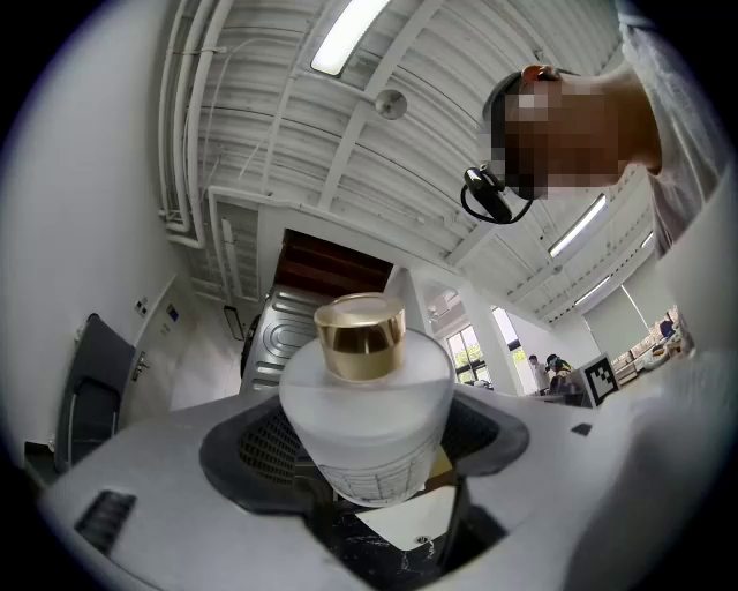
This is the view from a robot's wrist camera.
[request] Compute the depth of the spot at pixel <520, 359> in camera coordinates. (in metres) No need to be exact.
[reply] around 5.17 metres
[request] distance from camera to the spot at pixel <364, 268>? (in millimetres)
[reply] around 1995 millimetres
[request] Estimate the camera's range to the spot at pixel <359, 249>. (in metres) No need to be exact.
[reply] around 1.76 metres
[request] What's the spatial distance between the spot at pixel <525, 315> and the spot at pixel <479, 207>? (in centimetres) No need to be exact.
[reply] around 315 centimetres
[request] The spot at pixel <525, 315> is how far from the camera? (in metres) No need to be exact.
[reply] around 3.20 metres
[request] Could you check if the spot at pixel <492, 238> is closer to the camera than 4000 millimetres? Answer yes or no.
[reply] yes
